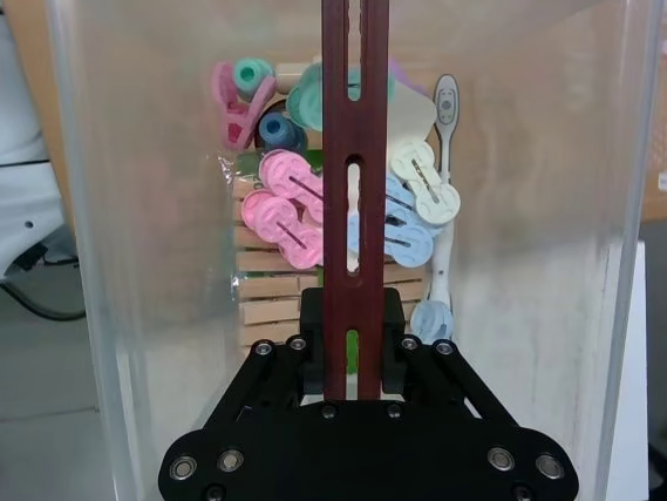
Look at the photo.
Is it the spot at (414, 418) or the spot at (28, 41) that's closer to the camera?
A: the spot at (414, 418)
B: the spot at (28, 41)
Answer:
A
Do you think the spot at (346, 460) or the spot at (2, 219) is closer to the camera?
A: the spot at (2, 219)
B: the spot at (346, 460)
Answer:
B
What's the range from the camera to the spot at (25, 419)?
A: 178cm
B: 93cm
Answer:
B
